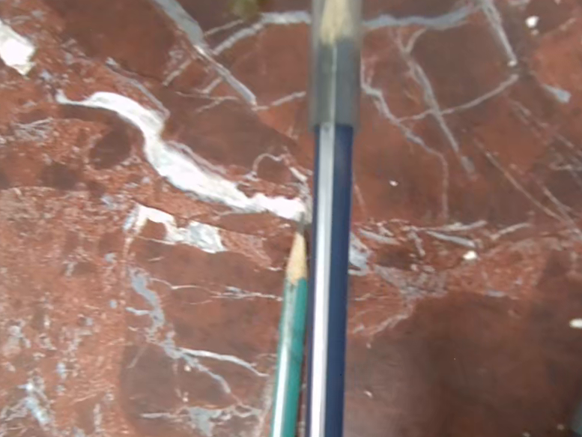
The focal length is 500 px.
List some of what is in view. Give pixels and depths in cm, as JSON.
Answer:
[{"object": "dark blue pencil", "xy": [328, 302], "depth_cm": 8.8}, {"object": "bare teal pencil", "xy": [283, 378], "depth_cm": 13.9}]

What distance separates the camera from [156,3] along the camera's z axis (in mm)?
185

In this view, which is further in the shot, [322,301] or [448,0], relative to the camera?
[448,0]

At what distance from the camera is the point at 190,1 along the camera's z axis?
0.593 ft

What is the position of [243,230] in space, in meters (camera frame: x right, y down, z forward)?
(-0.014, 0.004, 0.156)

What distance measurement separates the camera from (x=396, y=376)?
131 millimetres

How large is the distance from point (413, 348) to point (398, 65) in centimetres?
7.6

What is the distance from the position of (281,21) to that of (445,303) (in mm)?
96

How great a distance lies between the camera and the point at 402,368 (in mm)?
131

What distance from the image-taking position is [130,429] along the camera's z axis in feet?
0.51

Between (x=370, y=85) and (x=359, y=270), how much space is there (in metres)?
0.05

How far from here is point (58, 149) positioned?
187mm

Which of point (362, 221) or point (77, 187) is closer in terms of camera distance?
point (362, 221)

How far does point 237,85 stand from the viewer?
168mm

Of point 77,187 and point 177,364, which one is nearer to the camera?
point 177,364

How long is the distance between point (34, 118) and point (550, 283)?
17.9 cm

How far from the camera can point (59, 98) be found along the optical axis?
0.19 meters

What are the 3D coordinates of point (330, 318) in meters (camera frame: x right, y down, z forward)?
(0.007, 0.017, 0.088)
